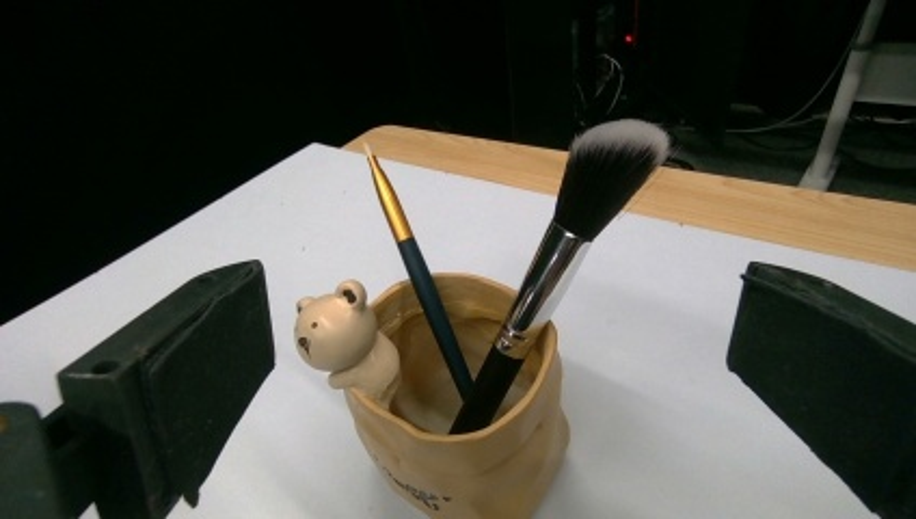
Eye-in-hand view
> How long is the small bear, measured along its longest visible side?
A. 2 centimeters
B. 6 centimeters
C. 4 centimeters
D. 10 centimeters
C.
> Quick check: width of the small bear?
A. 2 centimeters
B. 4 centimeters
A.
